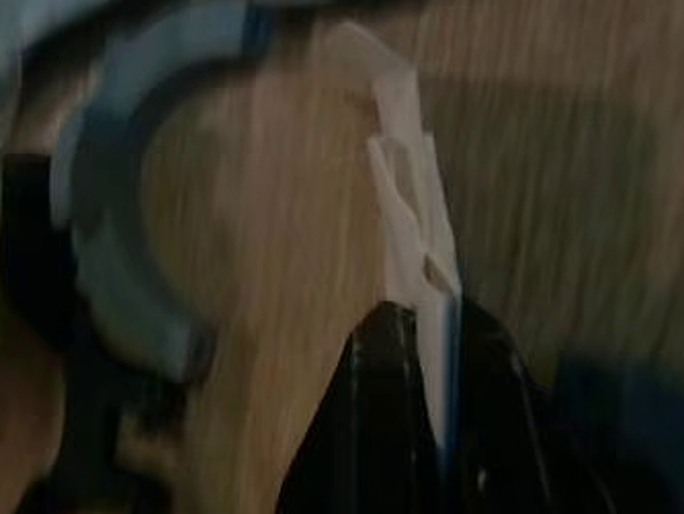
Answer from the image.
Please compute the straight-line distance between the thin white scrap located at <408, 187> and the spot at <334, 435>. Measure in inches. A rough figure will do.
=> Just about 2 in.
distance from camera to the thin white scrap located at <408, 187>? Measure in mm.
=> About 115 mm.
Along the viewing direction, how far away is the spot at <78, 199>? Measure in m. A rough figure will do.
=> Estimated at 0.18 m.
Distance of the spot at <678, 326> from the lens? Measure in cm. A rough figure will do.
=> About 14 cm.
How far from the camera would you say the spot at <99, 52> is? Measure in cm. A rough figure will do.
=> Maybe 19 cm.
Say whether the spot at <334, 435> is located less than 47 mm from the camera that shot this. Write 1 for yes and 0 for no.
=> 0
